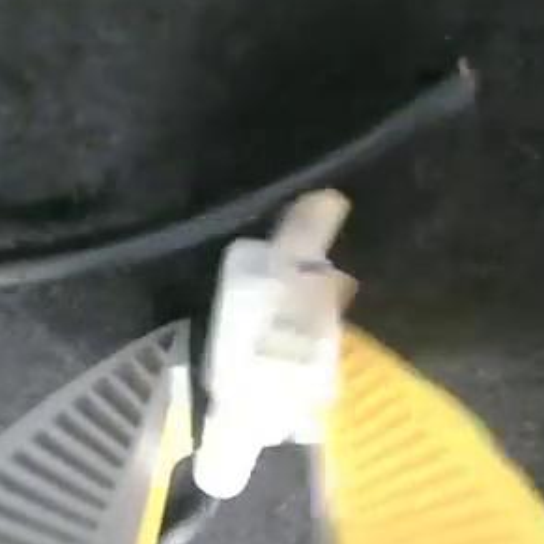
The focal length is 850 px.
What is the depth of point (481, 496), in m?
0.090
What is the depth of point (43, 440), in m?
0.095
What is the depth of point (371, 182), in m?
0.106
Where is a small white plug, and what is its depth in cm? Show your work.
Pixel: (277, 305)
Edges: (211, 332), (337, 356)
Size in pixels = √((337 - 211)² + (356 - 332)²) = 128 px
True size ≈ 1.6 cm
Distance from the camera = focal length · true size / size in pixels = 850 · 1.6 / 128 = 10.6 cm
